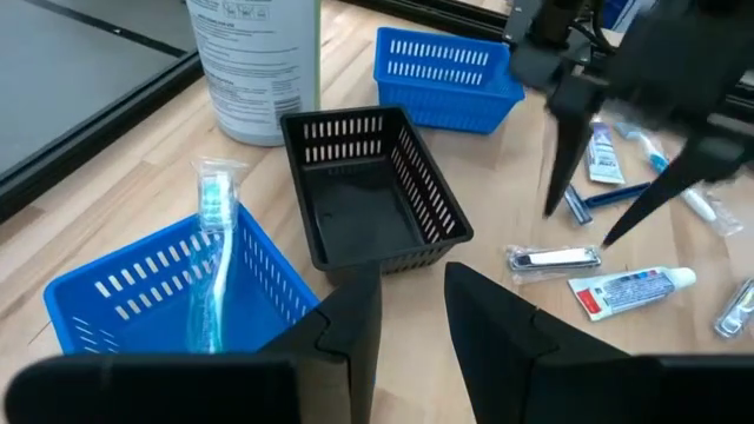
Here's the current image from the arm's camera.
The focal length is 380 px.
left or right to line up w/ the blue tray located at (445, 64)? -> right
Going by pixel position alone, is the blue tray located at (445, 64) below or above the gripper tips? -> above
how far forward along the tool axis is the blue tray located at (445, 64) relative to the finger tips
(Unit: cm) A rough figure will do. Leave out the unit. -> 41
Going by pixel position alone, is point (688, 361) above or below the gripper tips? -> below
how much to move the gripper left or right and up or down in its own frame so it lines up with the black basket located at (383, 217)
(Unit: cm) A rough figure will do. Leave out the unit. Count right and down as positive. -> -1, 6
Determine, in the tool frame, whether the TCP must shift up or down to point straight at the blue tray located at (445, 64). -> up
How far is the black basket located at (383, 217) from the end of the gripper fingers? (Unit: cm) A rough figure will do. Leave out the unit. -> 22
